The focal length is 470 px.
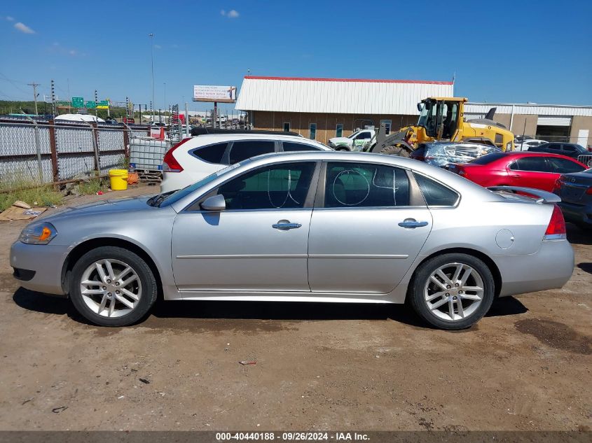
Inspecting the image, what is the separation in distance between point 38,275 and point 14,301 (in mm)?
969

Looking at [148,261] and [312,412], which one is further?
[148,261]

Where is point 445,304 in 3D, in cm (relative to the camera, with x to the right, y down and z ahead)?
(139, 77, 434)

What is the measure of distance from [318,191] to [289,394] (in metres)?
1.80

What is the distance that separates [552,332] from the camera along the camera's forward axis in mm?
4422

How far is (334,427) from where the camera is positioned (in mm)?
2906

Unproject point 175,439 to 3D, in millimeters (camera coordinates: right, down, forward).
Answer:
(-712, 1292, 2766)

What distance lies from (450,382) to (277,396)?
129cm

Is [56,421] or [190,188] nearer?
[56,421]

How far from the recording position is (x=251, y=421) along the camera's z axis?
2955mm

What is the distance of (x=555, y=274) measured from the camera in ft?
14.2

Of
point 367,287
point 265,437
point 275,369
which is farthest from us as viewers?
point 367,287

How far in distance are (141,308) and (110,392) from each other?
105cm

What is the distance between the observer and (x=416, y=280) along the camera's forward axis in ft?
13.9

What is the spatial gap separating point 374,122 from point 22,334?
3983 centimetres

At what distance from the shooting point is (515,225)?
13.9ft

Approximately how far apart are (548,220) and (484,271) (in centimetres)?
79

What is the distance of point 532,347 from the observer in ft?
13.4

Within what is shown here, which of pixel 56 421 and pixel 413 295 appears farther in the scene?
pixel 413 295

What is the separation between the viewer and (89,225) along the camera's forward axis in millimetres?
4184

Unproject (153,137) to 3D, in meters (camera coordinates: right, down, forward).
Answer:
(-5.98, -3.52, 19.58)

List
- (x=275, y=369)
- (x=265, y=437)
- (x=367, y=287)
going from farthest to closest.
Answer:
1. (x=367, y=287)
2. (x=275, y=369)
3. (x=265, y=437)

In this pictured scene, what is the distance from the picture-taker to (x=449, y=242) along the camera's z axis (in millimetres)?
4148
